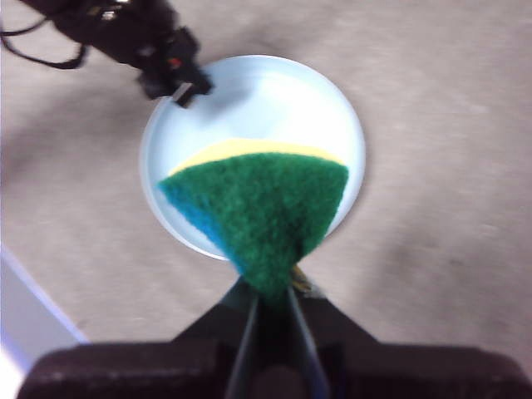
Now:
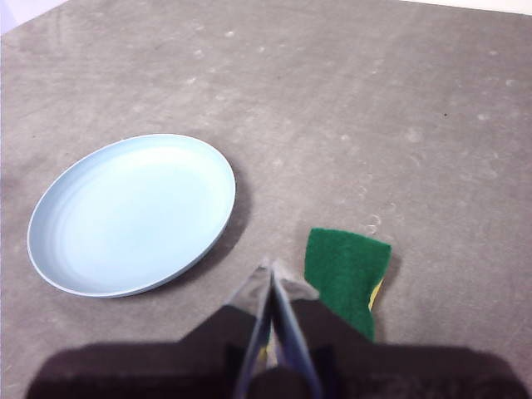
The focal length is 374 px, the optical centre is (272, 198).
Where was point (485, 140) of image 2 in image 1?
out of view
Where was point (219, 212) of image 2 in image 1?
hidden
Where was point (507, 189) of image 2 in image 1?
out of view
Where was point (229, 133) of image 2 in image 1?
[348, 76]
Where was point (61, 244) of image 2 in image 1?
hidden
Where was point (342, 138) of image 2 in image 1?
[477, 109]
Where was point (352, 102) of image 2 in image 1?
[497, 61]
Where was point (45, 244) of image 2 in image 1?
hidden
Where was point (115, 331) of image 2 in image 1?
[232, 285]
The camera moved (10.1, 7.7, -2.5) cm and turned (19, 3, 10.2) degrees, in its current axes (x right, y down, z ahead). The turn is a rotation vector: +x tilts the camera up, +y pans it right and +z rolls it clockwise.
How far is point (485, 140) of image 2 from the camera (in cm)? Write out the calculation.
Same point in image 1: out of view, so can't triangulate
Depth by eye ≈ 40.8 cm
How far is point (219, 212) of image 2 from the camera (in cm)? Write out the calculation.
Same point in image 1: hidden, so can't triangulate
Depth by eye ≈ 36.3 cm
